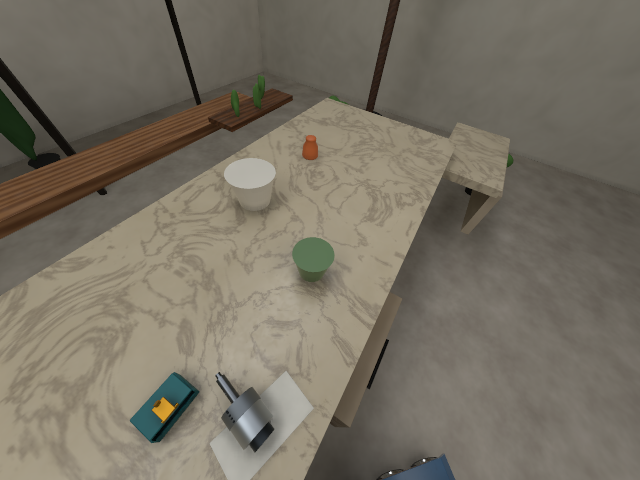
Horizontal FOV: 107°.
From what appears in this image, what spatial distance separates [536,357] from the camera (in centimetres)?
175.1

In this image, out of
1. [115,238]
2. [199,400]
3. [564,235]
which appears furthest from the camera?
[564,235]

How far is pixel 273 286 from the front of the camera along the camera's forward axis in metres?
0.973

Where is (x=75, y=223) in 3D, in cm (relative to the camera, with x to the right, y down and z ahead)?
(-223.9, -15.1, 215.5)

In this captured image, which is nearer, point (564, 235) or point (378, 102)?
point (564, 235)

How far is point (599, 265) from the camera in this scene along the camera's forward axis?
236.8cm

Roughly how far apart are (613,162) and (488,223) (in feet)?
7.513

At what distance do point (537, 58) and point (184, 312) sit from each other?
4546mm

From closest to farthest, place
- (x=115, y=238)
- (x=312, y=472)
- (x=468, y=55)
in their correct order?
(x=115, y=238) < (x=312, y=472) < (x=468, y=55)

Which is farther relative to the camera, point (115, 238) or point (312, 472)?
point (312, 472)

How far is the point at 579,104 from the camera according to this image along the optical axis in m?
2.975

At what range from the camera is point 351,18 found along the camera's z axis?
3.611 metres

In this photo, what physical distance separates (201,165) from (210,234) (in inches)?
83.91

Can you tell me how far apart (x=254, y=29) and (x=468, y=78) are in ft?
12.511

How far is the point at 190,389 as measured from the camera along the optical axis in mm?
684

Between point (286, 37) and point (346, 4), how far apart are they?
126.5 centimetres

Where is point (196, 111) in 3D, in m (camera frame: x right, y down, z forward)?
(-1.052, -1.094, 2.004)

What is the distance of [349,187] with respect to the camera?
1.415m

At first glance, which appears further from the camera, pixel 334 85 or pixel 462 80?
pixel 334 85

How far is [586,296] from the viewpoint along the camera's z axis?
2.124m

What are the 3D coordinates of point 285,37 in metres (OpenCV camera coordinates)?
(-0.629, -3.693, 4.293)

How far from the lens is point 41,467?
0.606 meters

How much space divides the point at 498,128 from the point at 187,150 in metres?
4.447
